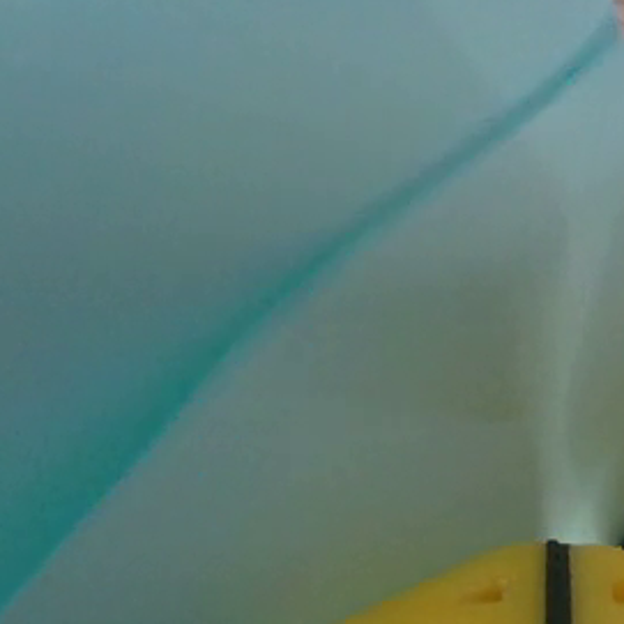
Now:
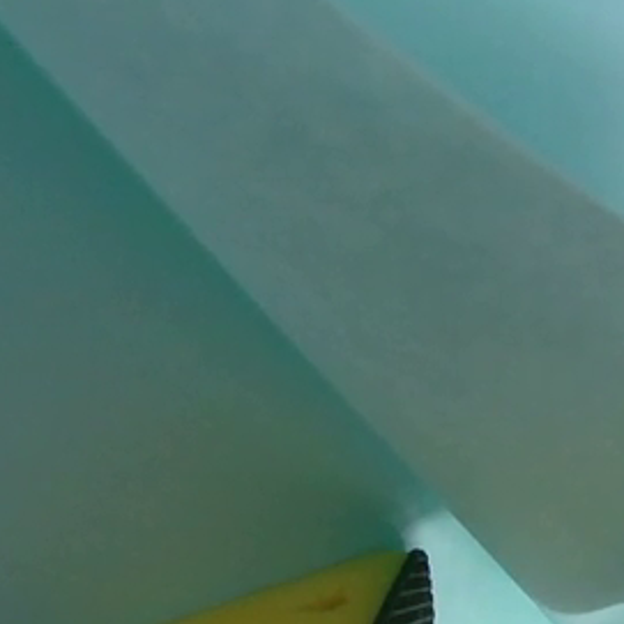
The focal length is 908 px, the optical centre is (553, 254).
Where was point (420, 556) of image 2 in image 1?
on the gripper
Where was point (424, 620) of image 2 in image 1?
on the gripper
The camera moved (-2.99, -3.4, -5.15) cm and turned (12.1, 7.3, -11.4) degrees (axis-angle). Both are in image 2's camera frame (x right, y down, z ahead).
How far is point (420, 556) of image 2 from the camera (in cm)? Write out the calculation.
Same point in image 1: it moves with the camera, so can't triangulate
Depth by eye ≈ 8.7 cm
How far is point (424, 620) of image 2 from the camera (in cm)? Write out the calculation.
Same point in image 1: it moves with the camera, so can't triangulate
Depth by eye ≈ 8.9 cm
